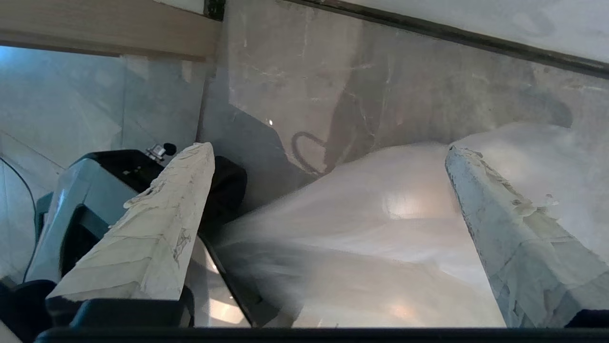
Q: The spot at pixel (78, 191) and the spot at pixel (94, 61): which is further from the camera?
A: The spot at pixel (94, 61), it's more distant.
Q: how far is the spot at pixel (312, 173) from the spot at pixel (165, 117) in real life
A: About 39.2 centimetres, straight-line.
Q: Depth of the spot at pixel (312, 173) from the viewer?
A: Somewhere near 60.0 centimetres.
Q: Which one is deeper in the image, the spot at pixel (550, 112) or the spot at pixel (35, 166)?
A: The spot at pixel (35, 166) is more distant.
